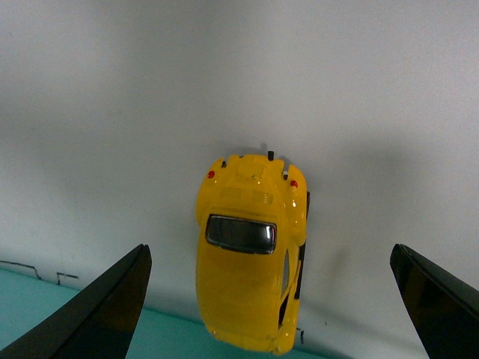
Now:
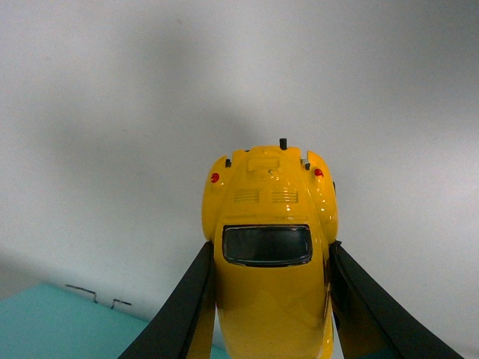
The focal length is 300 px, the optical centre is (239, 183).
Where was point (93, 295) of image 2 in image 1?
[34, 270]
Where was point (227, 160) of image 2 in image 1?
moved
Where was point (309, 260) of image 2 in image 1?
moved
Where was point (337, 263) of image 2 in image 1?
on the gripper
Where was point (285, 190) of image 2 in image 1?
moved
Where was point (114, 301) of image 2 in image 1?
[58, 274]
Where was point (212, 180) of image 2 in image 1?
moved
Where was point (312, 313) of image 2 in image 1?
moved
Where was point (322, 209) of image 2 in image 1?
moved
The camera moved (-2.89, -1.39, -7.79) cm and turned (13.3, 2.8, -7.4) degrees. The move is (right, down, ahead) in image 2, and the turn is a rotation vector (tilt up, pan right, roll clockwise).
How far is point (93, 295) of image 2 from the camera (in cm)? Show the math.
In image 1: (34, 270)
Lens distortion: small
Corrected for the turn = (34, 270) rotated by (-13.3, -2.8, 7.4) degrees = (-25, 324)
Shift in x = -25 - 93 = -118 px
Pixels from centre = -25 - 239 = -264 px
Depth = (focal length * move right - pixels from centre * move ahead) / shift = (300 * (-2.89) - (-264) * (-7.79)) / (-118) = (-867 - 2056.56) / (-118) = -2923.56 / (-118) = 24.8 cm
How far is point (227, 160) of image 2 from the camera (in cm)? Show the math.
In image 1: it moved, so can't triangulate
Depth by eye ≈ 9.4 cm
